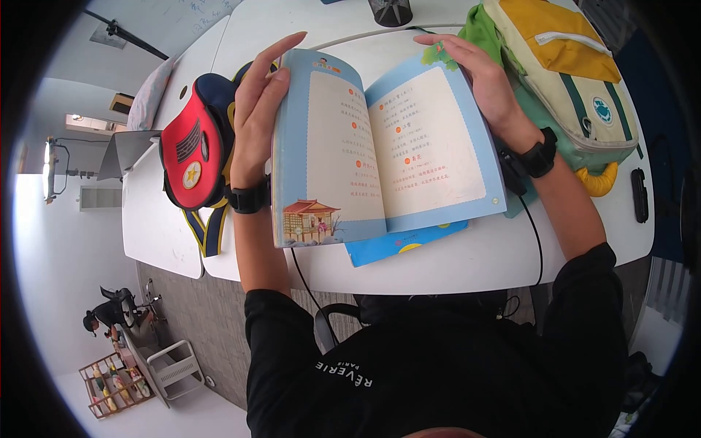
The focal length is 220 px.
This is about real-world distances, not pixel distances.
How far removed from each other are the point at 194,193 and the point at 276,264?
9.91 inches

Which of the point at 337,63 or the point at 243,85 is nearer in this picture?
the point at 243,85

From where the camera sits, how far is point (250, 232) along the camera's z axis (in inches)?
10.81

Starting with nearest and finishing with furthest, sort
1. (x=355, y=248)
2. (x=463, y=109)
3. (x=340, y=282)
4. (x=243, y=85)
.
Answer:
(x=243, y=85) < (x=463, y=109) < (x=355, y=248) < (x=340, y=282)

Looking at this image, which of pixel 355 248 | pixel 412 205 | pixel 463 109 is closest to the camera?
pixel 463 109

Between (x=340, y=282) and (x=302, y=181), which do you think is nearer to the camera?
(x=302, y=181)

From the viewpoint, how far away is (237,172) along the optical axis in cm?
21.9

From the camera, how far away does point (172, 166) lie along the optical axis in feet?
1.234

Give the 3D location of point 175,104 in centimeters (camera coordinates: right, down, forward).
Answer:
(-71.5, -44.5, 56.9)

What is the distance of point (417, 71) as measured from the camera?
0.217 m

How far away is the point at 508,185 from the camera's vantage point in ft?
0.753

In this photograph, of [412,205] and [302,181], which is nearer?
[302,181]

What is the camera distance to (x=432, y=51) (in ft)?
0.643

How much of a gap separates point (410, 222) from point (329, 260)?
6.44 inches

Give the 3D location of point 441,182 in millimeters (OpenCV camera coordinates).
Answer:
(93, -40, 236)

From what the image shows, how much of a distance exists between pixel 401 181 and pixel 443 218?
0.221ft

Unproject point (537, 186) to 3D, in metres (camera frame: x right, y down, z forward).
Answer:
(0.223, -0.039, 0.210)

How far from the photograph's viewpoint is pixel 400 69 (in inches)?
9.17

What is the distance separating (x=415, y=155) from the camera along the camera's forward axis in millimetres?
248

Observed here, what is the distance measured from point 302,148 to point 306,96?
5.5 centimetres

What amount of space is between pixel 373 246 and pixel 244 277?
0.208m

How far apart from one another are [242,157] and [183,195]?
1.033 feet

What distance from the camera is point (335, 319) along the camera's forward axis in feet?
4.024
